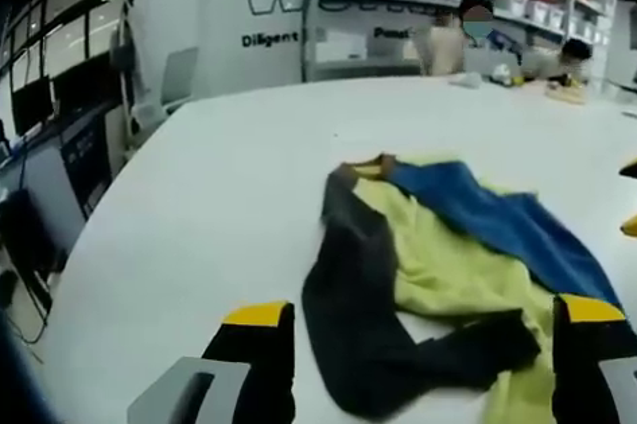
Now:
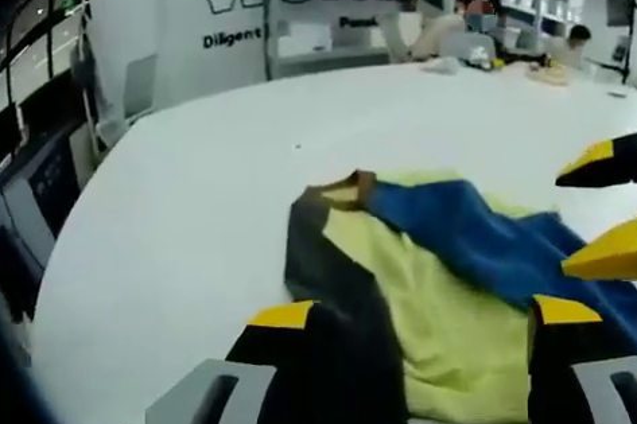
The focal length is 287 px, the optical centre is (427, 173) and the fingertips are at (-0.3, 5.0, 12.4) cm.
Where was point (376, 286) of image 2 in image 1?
[387, 223]
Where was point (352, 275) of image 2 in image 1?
[370, 219]
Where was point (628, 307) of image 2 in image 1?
[580, 265]
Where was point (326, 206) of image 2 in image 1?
[356, 176]
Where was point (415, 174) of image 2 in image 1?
[425, 157]
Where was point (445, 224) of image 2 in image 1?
[443, 191]
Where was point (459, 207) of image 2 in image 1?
[455, 181]
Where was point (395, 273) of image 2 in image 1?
[402, 219]
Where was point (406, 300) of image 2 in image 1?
[407, 235]
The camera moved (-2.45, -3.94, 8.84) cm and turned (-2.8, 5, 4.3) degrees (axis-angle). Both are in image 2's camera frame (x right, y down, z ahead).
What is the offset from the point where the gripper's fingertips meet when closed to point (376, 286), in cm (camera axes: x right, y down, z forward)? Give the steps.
Match in image 1: (387, 223)
Lens distortion: too large to triangulate
Depth: about 18.7 cm
Right of the camera: about -3.5 cm
Down from the camera: about 7.9 cm
From the fingertips = (right, down, depth) - fingertips = (-3.5, 7.9, 18.7) - (-0.3, 5.0, 12.4) = (-3.2, 2.9, 6.3) cm
Is that point where the fingertips would close? no
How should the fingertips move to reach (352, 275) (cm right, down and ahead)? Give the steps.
Match in image 1: (370, 219)
Lens distortion: too large to triangulate
Depth: about 19.5 cm
Right of the camera: about -5.5 cm
Down from the camera: about 7.4 cm
From the fingertips = (right, down, depth) - fingertips = (-5.5, 7.4, 19.5) - (-0.3, 5.0, 12.4) = (-5.2, 2.4, 7.1) cm
Is that point where the fingertips would close? no
